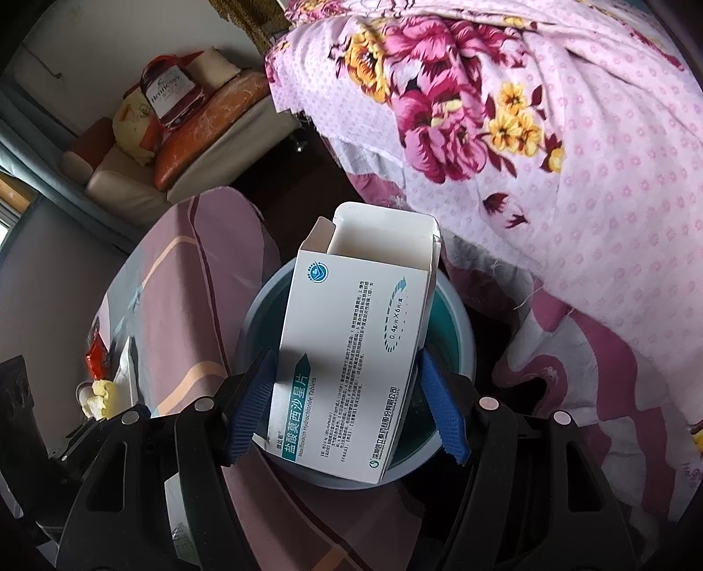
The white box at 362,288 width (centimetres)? About 5.9 centimetres.
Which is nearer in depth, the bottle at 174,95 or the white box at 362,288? The white box is the nearer one.
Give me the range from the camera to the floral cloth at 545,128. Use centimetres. Somewhere near 11.0 centimetres.
